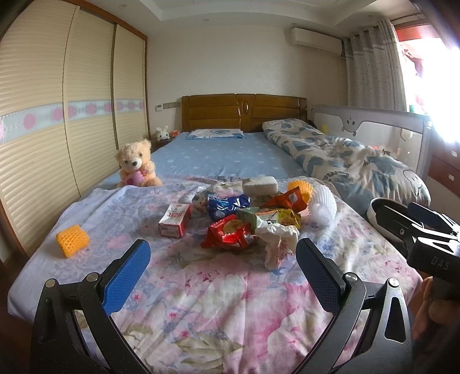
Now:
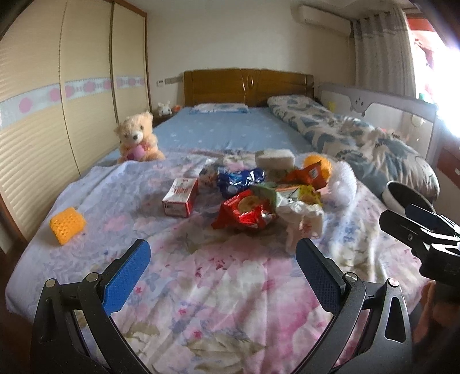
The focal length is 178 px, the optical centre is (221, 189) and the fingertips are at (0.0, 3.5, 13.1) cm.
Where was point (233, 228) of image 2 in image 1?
[219, 247]
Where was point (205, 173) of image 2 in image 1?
[197, 200]
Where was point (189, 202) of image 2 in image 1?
[182, 225]
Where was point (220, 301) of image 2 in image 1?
[205, 307]
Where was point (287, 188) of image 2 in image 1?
[267, 212]
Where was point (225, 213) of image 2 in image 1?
[211, 234]
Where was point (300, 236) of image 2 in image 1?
[277, 254]
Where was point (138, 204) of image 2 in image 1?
[137, 226]
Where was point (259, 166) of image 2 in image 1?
[245, 192]
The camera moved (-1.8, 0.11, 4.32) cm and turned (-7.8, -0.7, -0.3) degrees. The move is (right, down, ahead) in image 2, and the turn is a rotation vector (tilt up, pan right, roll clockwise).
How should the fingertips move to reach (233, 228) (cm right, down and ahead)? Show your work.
Match in image 1: (219, 247)
Lens distortion: too large to triangulate
Depth by eye ≈ 27.1 cm
Right of the camera ≈ 1.9 cm
Down from the camera ≈ 6.1 cm
Offset = (right, down, depth) - fingertips = (1.9, 6.1, 27.1) - (0.0, 3.5, 13.1) = (1.9, 2.6, 14.0) cm
Would closing now pinch that exact spot? no
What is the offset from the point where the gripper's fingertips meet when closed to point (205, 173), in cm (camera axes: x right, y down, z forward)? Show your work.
Match in image 1: (197, 200)
Lens distortion: small
Corrected for the turn = (197, 200) rotated by (7.8, 0.7, 0.3) degrees = (199, 176)
Shift in x = 199 - 205 = -6 px, too small to triangulate
Depth by eye ≈ 37.5 cm
Right of the camera ≈ -3.3 cm
Down from the camera ≈ -3.2 cm
Offset = (right, down, depth) - fingertips = (-3.3, -3.2, 37.5) - (0.0, 3.5, 13.1) = (-3.3, -6.7, 24.4) cm
Would closing now pinch that exact spot? no
